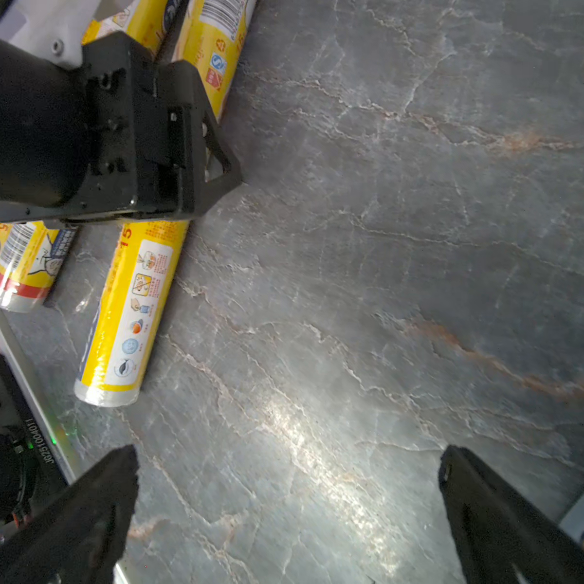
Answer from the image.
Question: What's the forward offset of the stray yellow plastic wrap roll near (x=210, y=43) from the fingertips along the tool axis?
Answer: Projected onto the approach axis, the distance from the fingertips to the stray yellow plastic wrap roll near (x=210, y=43) comes to 7.4 in.

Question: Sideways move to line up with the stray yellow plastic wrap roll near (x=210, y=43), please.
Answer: The horizontal offset in the image from the tool tip to the stray yellow plastic wrap roll near (x=210, y=43) is 1.9 in to the left.

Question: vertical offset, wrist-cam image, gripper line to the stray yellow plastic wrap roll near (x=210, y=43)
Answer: The vertical component of the stray yellow plastic wrap roll near (x=210, y=43)'s offset from the gripper axis, in the wrist image, is 4.9 in up.

